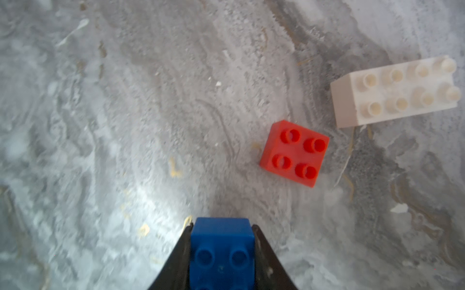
If you rotated this photo by 180 degrees, would the white oblong eight-stud plastic brick at (395, 90) be the lower of the two, compared with the small blue studded plastic brick at (221, 253)?
Options: no | yes
yes
Which word wrongly describes where the red square four-stud plastic brick at (294, 152) is relative to the white oblong eight-stud plastic brick at (395, 90), left or right?
Options: right | left
right
Once the picture is given a quarter turn to the right, is the red square four-stud plastic brick at (294, 152) positioned lower or higher than the white oblong eight-stud plastic brick at (395, 90)?
Options: higher | lower
higher
Measuring distance in pixels from the image's bottom edge, which of the small blue studded plastic brick at (221, 253) or the white oblong eight-stud plastic brick at (395, 90) is closer?
Options: the small blue studded plastic brick | the white oblong eight-stud plastic brick
the small blue studded plastic brick
